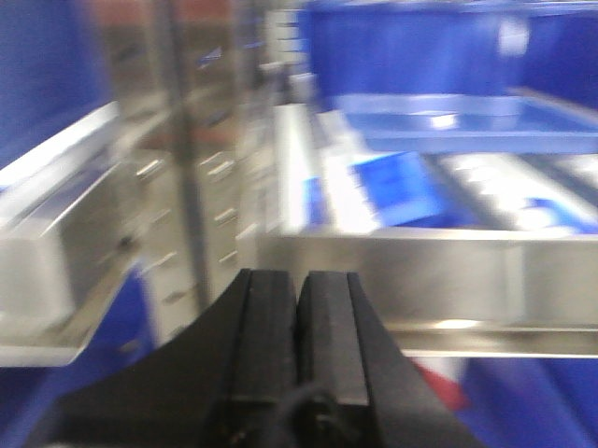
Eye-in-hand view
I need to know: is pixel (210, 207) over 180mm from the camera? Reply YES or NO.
YES.
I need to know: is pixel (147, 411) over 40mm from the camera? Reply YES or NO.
YES.
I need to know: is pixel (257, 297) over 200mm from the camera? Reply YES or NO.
NO.
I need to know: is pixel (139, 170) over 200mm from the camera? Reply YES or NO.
YES.
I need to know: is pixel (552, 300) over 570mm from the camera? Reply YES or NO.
NO.
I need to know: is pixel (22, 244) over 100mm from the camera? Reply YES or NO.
YES.
